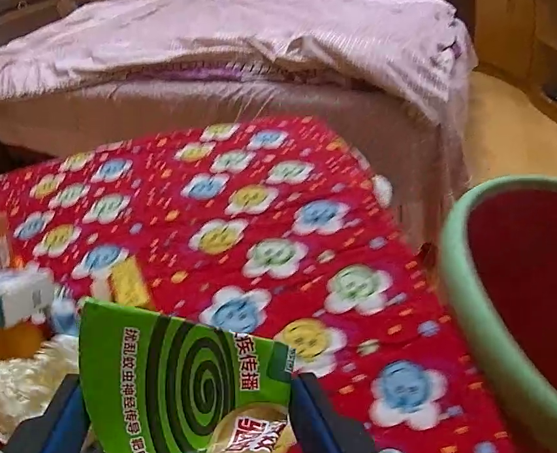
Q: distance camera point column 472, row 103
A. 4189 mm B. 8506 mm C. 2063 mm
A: C. 2063 mm
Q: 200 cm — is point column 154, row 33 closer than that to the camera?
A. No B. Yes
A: B. Yes
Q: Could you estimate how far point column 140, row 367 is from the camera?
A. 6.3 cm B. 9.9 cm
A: B. 9.9 cm
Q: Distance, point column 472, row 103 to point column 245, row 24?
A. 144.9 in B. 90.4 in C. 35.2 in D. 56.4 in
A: D. 56.4 in
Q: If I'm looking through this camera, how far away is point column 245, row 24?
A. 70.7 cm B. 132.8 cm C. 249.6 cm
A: B. 132.8 cm
